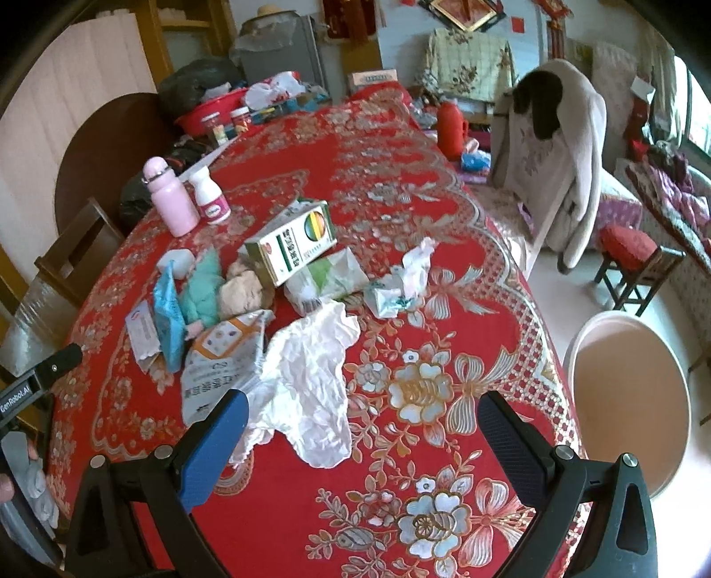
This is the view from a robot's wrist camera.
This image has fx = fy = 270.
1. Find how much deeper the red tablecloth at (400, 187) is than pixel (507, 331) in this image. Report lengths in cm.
The camera's distance to the red tablecloth at (400, 187) is greater than its distance to pixel (507, 331) by 17.9 cm.
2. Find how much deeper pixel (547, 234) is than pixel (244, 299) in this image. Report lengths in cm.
The camera's distance to pixel (547, 234) is greater than its distance to pixel (244, 299) by 42.2 cm.
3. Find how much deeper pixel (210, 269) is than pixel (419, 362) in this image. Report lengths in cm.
The camera's distance to pixel (210, 269) is greater than its distance to pixel (419, 362) by 6.0 cm.
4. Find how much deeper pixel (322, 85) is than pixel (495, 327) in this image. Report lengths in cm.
The camera's distance to pixel (322, 85) is greater than its distance to pixel (495, 327) by 123.1 cm.
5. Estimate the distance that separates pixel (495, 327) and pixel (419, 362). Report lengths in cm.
A straight line from pixel (495, 327) to pixel (419, 362) would be 7.8 cm long.
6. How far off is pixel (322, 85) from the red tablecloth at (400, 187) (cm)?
distance from the red tablecloth at (400, 187) to pixel (322, 85) is roughly 184.3 cm
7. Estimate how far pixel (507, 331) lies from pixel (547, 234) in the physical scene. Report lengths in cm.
The distance from pixel (547, 234) to pixel (507, 331) is 69.8 cm.
